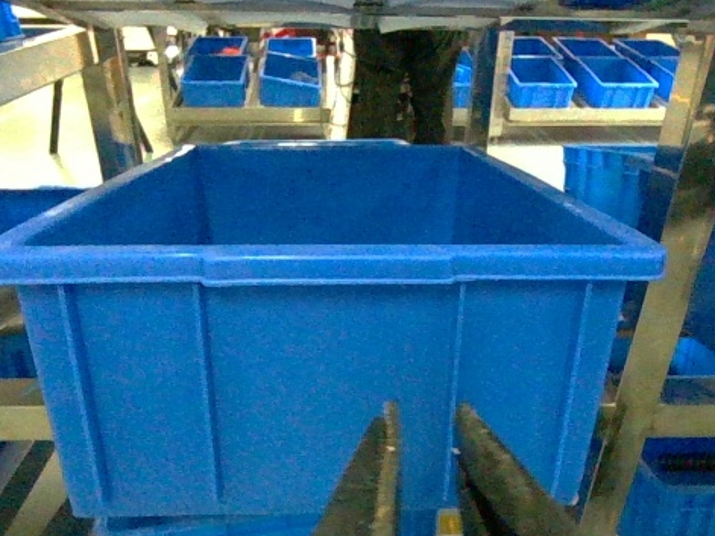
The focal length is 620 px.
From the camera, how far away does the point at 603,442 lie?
522mm

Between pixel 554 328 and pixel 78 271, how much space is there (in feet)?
0.787

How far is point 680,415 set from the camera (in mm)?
506

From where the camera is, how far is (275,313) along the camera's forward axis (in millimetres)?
307

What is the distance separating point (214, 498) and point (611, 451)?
35.3cm

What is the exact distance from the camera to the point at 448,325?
12.41 inches

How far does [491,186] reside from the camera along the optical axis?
610 millimetres

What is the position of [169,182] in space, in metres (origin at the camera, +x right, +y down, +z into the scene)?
(-0.186, -0.083, 0.613)

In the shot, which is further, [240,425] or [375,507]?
[240,425]

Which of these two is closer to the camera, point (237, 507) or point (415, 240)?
point (237, 507)

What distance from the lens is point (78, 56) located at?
3.214ft

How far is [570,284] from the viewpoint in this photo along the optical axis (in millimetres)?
311

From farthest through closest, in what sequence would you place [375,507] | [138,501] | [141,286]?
[138,501]
[141,286]
[375,507]

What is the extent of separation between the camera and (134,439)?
0.335m

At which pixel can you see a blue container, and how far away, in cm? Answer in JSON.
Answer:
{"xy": [327, 337], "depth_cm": 31.5}

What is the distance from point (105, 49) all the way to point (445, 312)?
3.054 feet

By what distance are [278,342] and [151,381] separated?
71 millimetres

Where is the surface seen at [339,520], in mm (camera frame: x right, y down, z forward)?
(-2, 30, 72)
